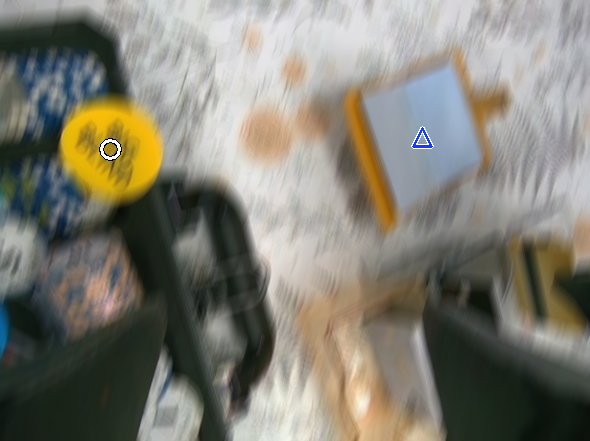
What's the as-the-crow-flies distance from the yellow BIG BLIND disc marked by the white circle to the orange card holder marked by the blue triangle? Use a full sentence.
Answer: The orange card holder marked by the blue triangle lies at a distance from the yellow BIG BLIND disc marked by the white circle of about 9.8 inches.
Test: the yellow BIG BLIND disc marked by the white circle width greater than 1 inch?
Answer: Yes
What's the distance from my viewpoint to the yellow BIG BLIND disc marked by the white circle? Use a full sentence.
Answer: From the lens, the yellow BIG BLIND disc marked by the white circle is about 9.2 inches away.
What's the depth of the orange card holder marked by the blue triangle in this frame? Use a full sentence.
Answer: The orange card holder marked by the blue triangle has a depth from the camera of 14.7 inches.
